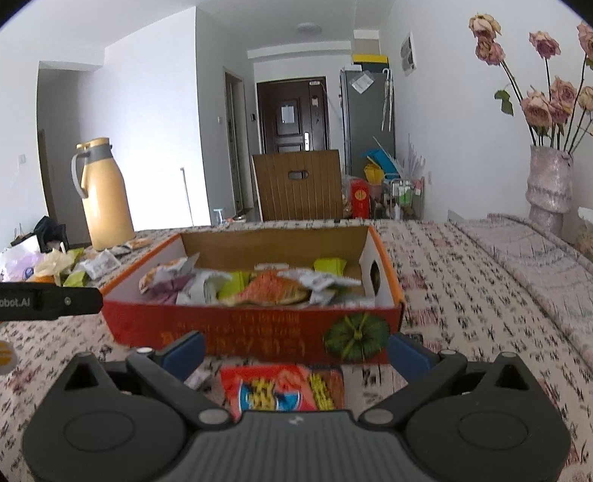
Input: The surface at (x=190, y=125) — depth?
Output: 2.59 m.
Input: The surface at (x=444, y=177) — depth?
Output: 1.50 m.
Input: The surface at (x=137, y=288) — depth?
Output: 0.34 m.
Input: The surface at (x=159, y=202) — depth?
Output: 2.90 m.
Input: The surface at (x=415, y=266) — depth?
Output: 0.44 m.
